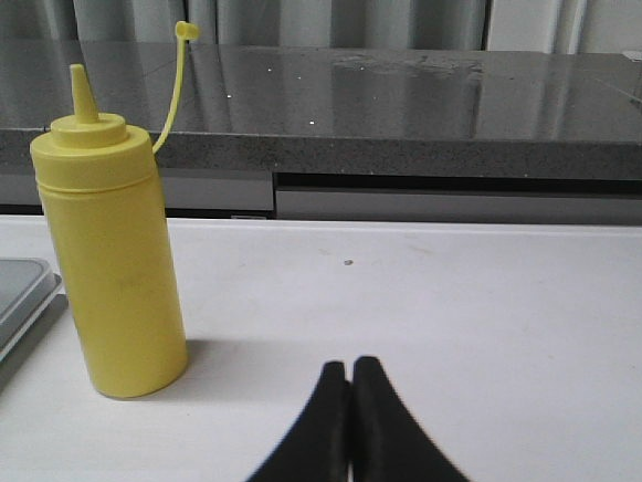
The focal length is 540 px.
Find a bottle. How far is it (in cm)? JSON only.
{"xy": [100, 185], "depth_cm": 29.2}
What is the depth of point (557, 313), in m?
0.443
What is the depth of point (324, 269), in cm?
50.2
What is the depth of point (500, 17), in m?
1.056
